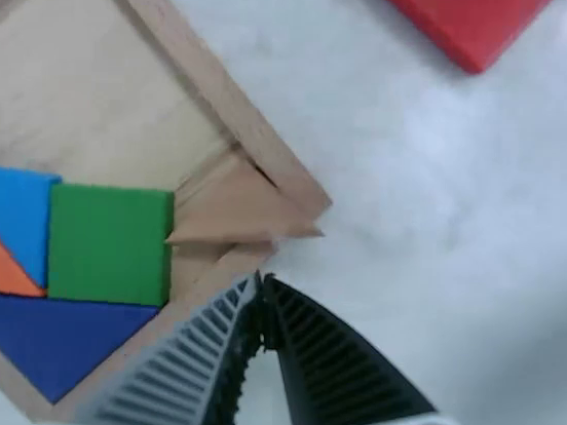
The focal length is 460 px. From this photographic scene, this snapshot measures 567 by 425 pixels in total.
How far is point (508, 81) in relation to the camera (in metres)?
0.145

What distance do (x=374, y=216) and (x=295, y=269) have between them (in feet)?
0.102

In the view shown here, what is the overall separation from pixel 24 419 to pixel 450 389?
0.143 meters

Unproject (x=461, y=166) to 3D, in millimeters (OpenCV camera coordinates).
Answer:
(57, -15, 148)

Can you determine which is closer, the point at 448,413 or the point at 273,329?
the point at 273,329

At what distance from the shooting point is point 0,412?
0.519 feet

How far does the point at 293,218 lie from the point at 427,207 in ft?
0.147

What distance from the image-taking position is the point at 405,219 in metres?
0.149

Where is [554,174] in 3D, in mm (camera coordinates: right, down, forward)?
(86, -12, 147)

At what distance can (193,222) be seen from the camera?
0.478 ft

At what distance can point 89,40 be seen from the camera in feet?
0.478

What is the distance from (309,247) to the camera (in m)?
0.151

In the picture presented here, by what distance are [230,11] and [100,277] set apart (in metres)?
0.092

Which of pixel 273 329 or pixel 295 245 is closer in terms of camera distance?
pixel 273 329

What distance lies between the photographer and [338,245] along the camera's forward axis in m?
0.150

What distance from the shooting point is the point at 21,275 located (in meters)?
0.143

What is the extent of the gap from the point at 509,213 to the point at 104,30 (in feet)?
0.460

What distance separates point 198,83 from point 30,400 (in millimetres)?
112

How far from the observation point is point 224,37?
0.480ft

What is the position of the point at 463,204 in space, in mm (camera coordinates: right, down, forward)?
(58, -2, 148)
